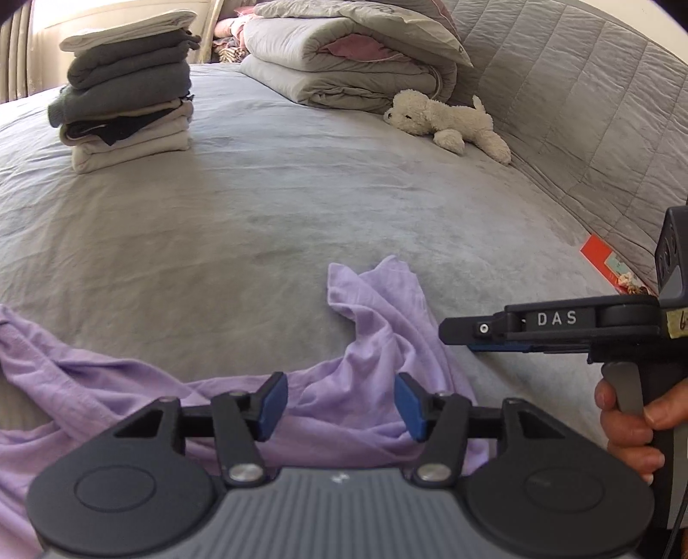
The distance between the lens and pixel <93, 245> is 23cm.
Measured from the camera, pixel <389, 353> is 19cm away.
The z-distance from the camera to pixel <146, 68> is 27cm.
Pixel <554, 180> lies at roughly 63cm from the camera.
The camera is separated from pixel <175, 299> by 21cm.
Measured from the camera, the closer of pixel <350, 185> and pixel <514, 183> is pixel <350, 185>.
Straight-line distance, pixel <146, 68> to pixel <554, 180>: 86cm.
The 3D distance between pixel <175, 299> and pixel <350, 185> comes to 28cm.
